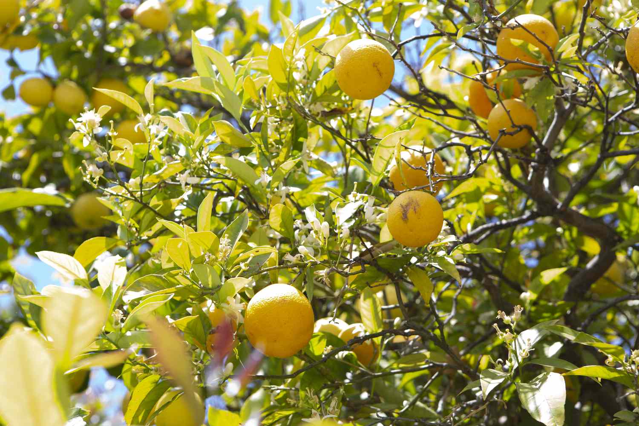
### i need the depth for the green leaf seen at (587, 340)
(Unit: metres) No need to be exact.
Depth: 0.87 m.

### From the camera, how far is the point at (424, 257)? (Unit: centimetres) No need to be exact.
That's 95 cm.

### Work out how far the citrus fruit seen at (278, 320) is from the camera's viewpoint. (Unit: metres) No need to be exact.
Depth: 0.84 m.

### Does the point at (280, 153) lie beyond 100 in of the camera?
No

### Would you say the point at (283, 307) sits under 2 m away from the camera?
Yes

